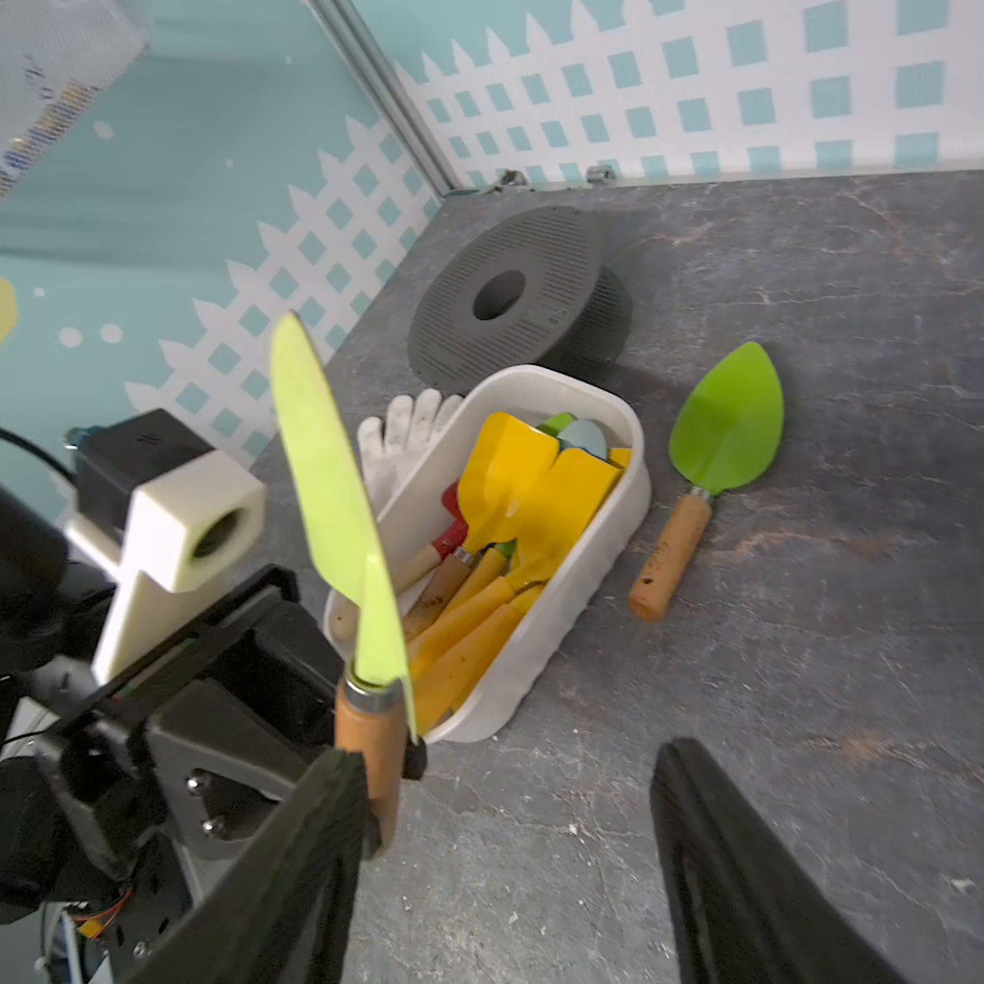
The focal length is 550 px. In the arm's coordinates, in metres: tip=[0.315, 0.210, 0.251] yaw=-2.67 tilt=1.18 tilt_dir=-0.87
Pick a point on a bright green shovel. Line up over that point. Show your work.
Bright green shovel: at (726, 439)
Going straight down, the gripper lands at: (753, 882)
Offset right in the image ≈ 0.043 m, after correcting for the viewing angle (in raw pixels, the point is left of the landing spot)
Offset up in the image ≈ 0.233 m
Image right, in the arm's axes = (cos(yaw), sin(yaw)) = (cos(-2.67), sin(-2.67)) = (-0.891, -0.454)
Image up, in the arm's axes = (-sin(yaw), cos(yaw)) = (0.454, -0.891)
Move = offset right * image right + offset up * image up = 0.043 * (-0.891, -0.454) + 0.233 * (0.454, -0.891) = (0.067, -0.227) m
Goal = tip + move = (0.315, 0.210) + (0.067, -0.227) = (0.382, -0.017) m
Distance to move = sqrt(0.067^2 + (-0.227)^2) = 0.237 m
Lined up before moving (within 0.02 m)? 0.237 >= 0.02, so no
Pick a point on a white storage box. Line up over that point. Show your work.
White storage box: at (523, 391)
Going straight down, the gripper lands at: (753, 882)
Offset right in the image ≈ -0.089 m
Offset up in the image ≈ 0.296 m
Image right, in the arm's axes = (cos(yaw), sin(yaw)) = (cos(-2.67), sin(-2.67)) = (-0.891, -0.454)
Image up, in the arm's axes = (-sin(yaw), cos(yaw)) = (0.454, -0.891)
Move = offset right * image right + offset up * image up = -0.089 * (-0.891, -0.454) + 0.296 * (0.454, -0.891) = (0.214, -0.223) m
Goal = tip + move = (0.315, 0.210) + (0.214, -0.223) = (0.529, -0.013) m
Distance to move = sqrt(0.214^2 + (-0.223)^2) = 0.309 m
Lined up before moving (within 0.02 m)? 0.309 >= 0.02, so no
